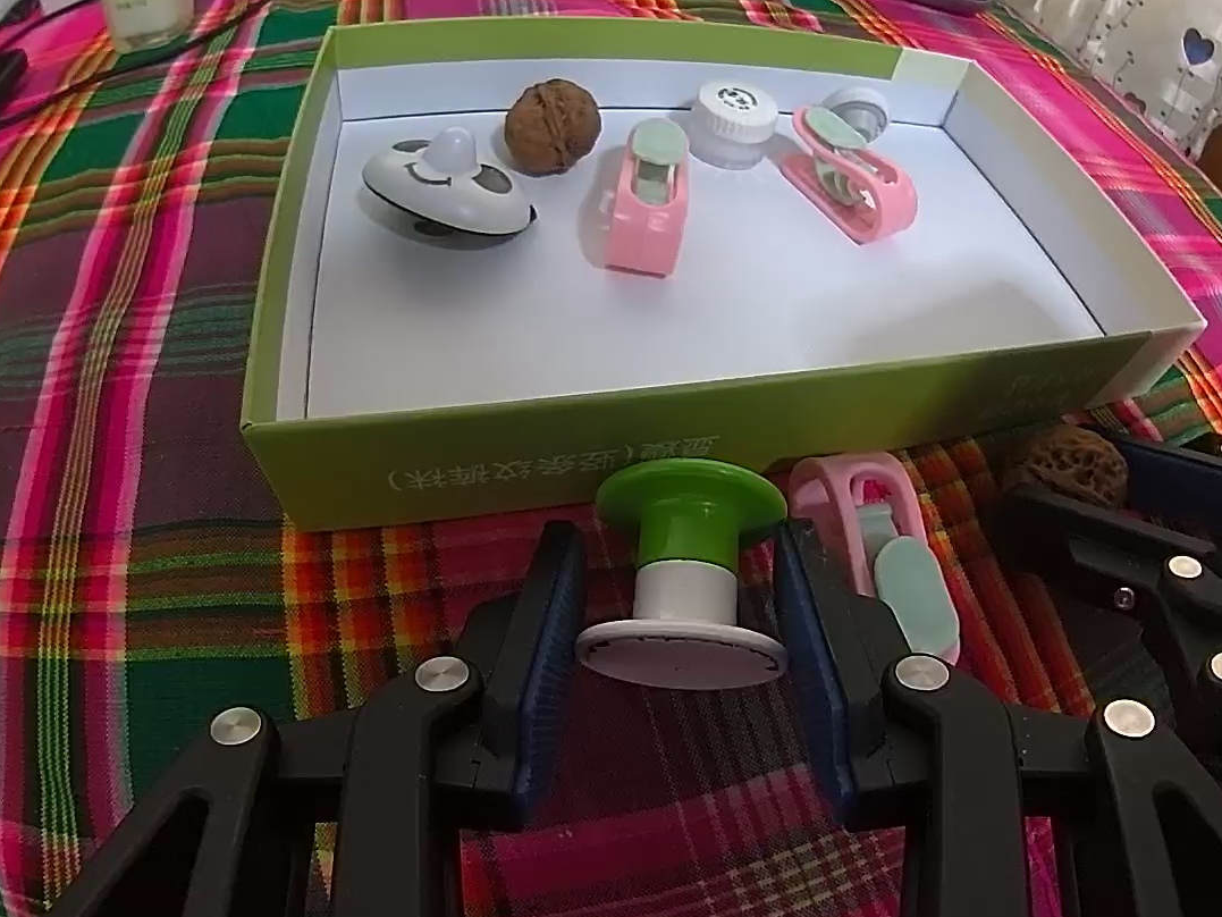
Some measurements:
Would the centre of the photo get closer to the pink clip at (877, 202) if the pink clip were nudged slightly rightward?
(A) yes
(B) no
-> B
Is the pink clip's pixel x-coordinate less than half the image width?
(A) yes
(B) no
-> B
